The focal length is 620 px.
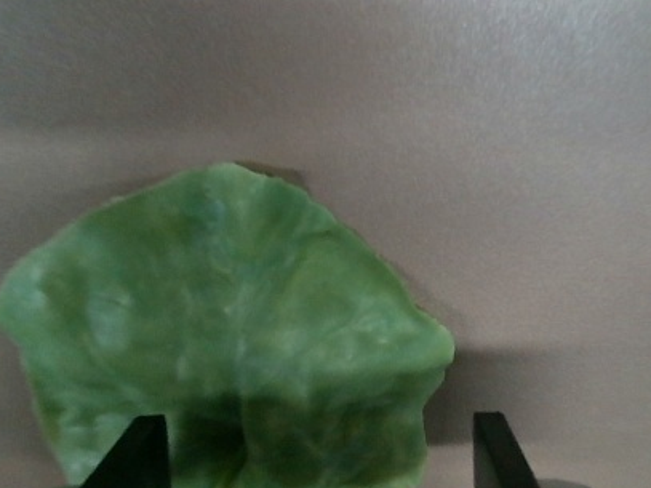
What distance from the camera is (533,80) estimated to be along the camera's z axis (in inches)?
5.18

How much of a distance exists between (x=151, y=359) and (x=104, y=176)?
0.042m

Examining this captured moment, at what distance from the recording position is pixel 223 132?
5.40 inches

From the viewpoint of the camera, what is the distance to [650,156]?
0.137 meters

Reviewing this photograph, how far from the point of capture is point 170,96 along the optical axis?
0.442 feet

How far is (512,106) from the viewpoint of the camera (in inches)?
5.27

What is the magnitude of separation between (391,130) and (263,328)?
0.051m

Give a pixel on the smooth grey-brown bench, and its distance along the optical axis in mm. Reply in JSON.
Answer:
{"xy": [567, 61], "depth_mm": 130}

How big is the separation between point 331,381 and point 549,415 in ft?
0.221

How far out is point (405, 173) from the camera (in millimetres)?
140

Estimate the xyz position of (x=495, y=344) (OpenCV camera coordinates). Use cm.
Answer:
(4.3, 2.5, 15.5)

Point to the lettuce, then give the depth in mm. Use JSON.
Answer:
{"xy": [231, 357], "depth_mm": 134}

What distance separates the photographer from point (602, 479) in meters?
0.170

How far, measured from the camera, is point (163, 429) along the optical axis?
0.154 meters

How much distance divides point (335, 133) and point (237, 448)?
0.075 meters

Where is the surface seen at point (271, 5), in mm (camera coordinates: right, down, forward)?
(-11, -50, 127)
